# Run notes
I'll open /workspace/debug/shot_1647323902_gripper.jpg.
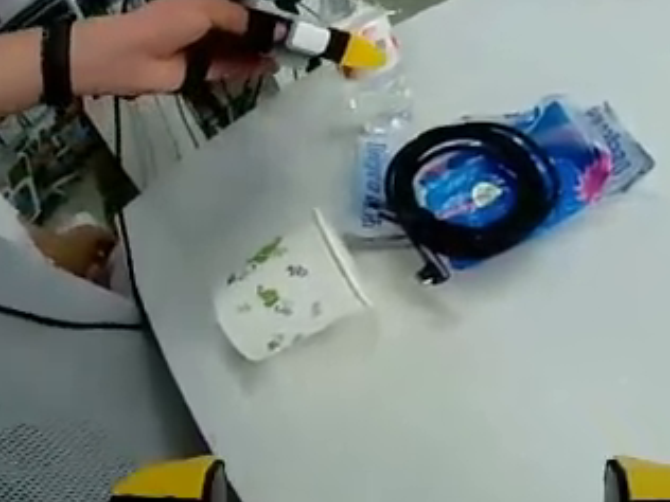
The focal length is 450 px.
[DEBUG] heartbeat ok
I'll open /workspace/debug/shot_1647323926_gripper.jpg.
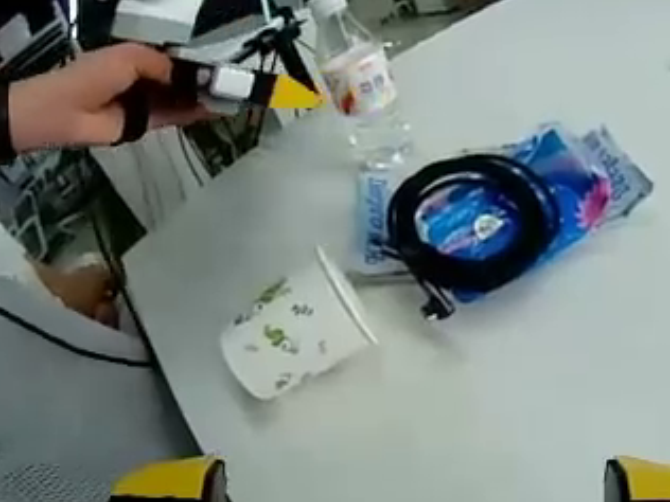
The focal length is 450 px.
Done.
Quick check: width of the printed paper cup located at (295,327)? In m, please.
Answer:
0.055 meters
